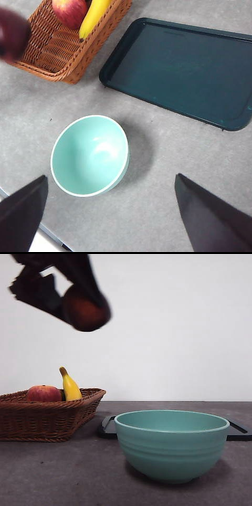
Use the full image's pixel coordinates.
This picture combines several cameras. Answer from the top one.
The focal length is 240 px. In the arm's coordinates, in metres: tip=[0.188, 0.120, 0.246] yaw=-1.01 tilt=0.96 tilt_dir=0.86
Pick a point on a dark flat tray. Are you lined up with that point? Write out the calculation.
Dark flat tray: at (188, 71)
Spot straight below the gripper: (178, 231)
Error right in the image ≈ 0.051 m
Error up in the image ≈ 0.237 m
Image right, in the arm's axes = (cos(yaw), sin(yaw)) = (cos(-1.01), sin(-1.01)) = (0.532, -0.847)
Image up, in the arm's axes = (-sin(yaw), cos(yaw)) = (0.847, 0.532)
Move = error right × image right + error up × image up = 0.051 × (0.532, -0.847) + 0.237 × (0.847, 0.532) = (0.228, 0.083) m
New position = tip + move = (0.188, 0.120) + (0.228, 0.083) = (0.416, 0.203) m
Length of the move = √(0.228² + 0.083²) = 0.243 m
Lined up (within 0.02 m)? 0.243 ≥ 0.02, so no
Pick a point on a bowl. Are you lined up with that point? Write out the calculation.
Bowl: at (90, 156)
Spot straight below the gripper: (178, 231)
Error right in the image ≈ -0.121 m
Error up in the image ≈ 0.114 m
Image right, in the arm's axes = (cos(yaw), sin(yaw)) = (cos(-1.01), sin(-1.01)) = (0.532, -0.847)
Image up, in the arm's axes = (-sin(yaw), cos(yaw)) = (0.847, 0.532)
Move = error right × image right + error up × image up = -0.121 × (0.532, -0.847) + 0.114 × (0.847, 0.532) = (0.032, 0.163) m
New position = tip + move = (0.188, 0.120) + (0.032, 0.163) = (0.220, 0.283) m
Length of the move = √(0.032² + 0.163²) = 0.166 m
Lined up (within 0.02 m)? 0.166 ≥ 0.02, so no
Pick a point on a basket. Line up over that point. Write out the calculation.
Basket: at (65, 52)
Spot straight below the gripper: (178, 231)
Error right in the image ≈ -0.186 m
Error up in the image ≈ 0.359 m
Image right, in the arm's axes = (cos(yaw), sin(yaw)) = (cos(-1.01), sin(-1.01)) = (0.532, -0.847)
Image up, in the arm's axes = (-sin(yaw), cos(yaw)) = (0.847, 0.532)
Move = error right × image right + error up × image up = -0.186 × (0.532, -0.847) + 0.359 × (0.847, 0.532) = (0.205, 0.349) m
New position = tip + move = (0.188, 0.120) + (0.205, 0.349) = (0.393, 0.469) m
Length of the move = √(0.205² + 0.349²) = 0.405 m
Lined up to begin with (within 0.02 m)? 0.405 ≥ 0.02, so no
